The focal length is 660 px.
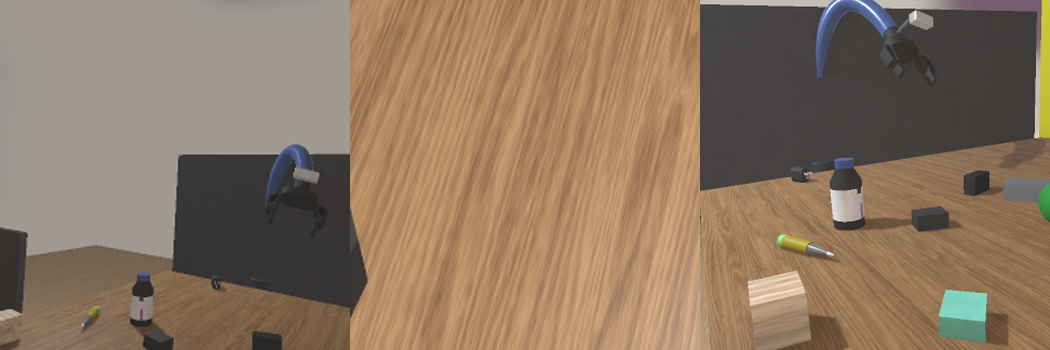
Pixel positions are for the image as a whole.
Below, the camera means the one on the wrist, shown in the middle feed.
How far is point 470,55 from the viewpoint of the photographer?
0.363m

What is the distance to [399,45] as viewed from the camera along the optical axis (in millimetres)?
361

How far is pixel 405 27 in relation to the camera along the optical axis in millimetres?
363

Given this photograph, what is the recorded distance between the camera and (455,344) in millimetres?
339

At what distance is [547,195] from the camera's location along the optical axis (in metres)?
0.355

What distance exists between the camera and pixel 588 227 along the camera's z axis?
355 millimetres

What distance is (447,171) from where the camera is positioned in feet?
1.156
